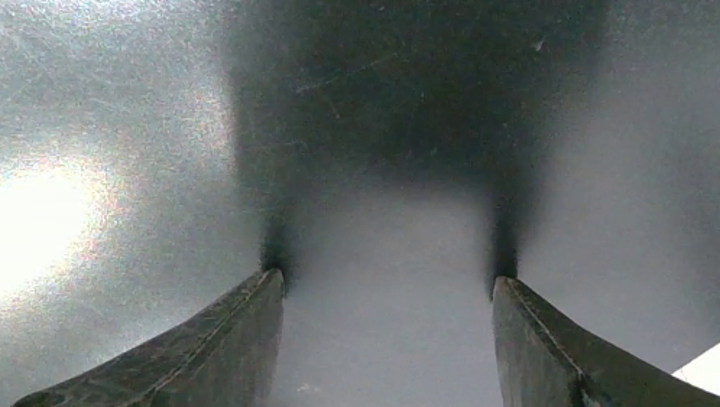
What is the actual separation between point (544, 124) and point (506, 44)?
0.019m

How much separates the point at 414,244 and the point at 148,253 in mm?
63

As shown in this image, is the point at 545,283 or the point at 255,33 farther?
the point at 545,283

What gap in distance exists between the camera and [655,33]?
0.370 ft

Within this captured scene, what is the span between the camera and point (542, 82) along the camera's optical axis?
0.393 feet

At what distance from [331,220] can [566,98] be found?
5.7 cm

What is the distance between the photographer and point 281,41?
0.119 metres

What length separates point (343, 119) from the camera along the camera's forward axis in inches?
5.00

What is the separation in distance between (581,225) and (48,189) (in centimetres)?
11.9

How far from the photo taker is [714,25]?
11.1cm

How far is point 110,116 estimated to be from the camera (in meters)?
0.130

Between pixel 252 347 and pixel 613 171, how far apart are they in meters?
0.082

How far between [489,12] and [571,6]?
1.5 centimetres

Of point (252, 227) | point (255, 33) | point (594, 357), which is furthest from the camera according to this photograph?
point (252, 227)

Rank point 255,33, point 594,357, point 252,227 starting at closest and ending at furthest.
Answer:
point 594,357, point 255,33, point 252,227

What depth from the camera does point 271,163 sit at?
13.4 centimetres

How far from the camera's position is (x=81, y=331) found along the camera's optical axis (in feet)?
0.549

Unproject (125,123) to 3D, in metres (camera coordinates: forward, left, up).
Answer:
(0.131, 0.048, 0.016)

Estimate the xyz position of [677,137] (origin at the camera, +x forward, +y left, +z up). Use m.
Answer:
(0.124, -0.065, 0.013)

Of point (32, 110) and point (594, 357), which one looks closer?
point (594, 357)

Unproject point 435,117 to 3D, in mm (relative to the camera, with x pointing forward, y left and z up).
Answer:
(125, -15, 17)

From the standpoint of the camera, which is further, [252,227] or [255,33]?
[252,227]

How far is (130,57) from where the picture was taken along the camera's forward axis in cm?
12.3
